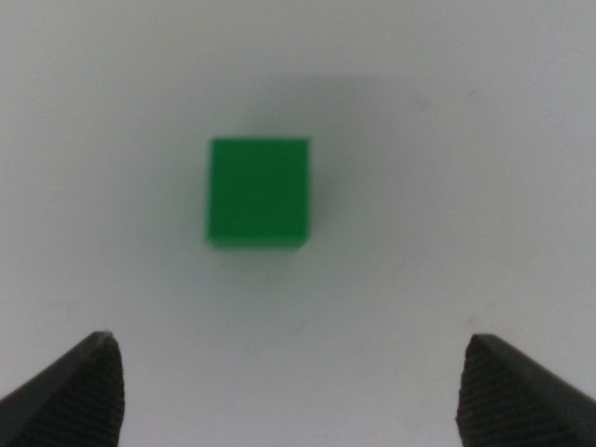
In this picture, how far from the camera is pixel <106, 160>? Tell me briefly. Answer: The camera is separated from pixel <106, 160> by 31.7 cm.
Need depth of pixel <191, 235> from the camera. Tell me briefly. Answer: Pixel <191, 235> lies at roughly 31.6 cm from the camera.
Give the depth of pixel <532, 128> relative to the camera. Tell me briefly. Answer: Pixel <532, 128> sits 34.7 cm from the camera.
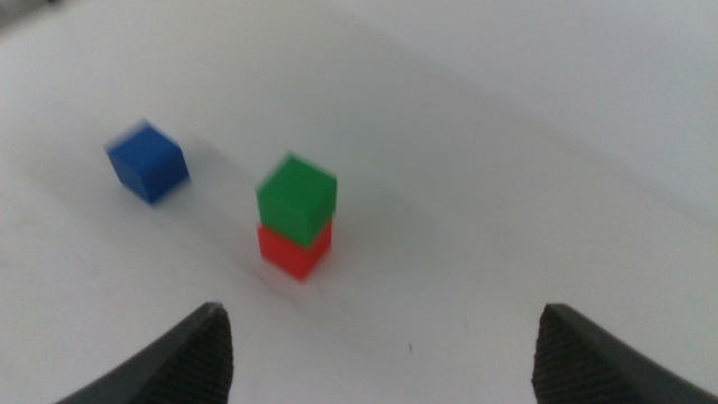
In this picture, how far from the camera is pixel <478, 329>? Tell me briefly. Answer: The camera is separated from pixel <478, 329> by 45.9 cm.
Need depth of pixel <178, 328> from the camera. Tell me briefly. Answer: Pixel <178, 328> lies at roughly 9.9 cm from the camera.
Give the depth of pixel <285, 223> relative to the camera. Tell me briefly. Answer: Pixel <285, 223> sits 41.8 cm from the camera.
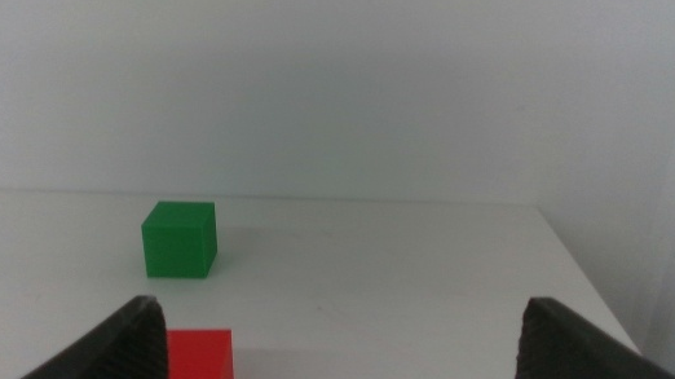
In this picture, how far from the camera is pixel <10, 111>? Tell me briefly. Answer: The camera is separated from pixel <10, 111> by 61.4 cm.
Need depth of pixel <490, 300> from the camera. Tell me briefly. Answer: Pixel <490, 300> lies at roughly 48.0 cm from the camera.
Give the depth of pixel <298, 369> relative to the camera. Tell me briefly. Answer: Pixel <298, 369> sits 39.1 cm from the camera.
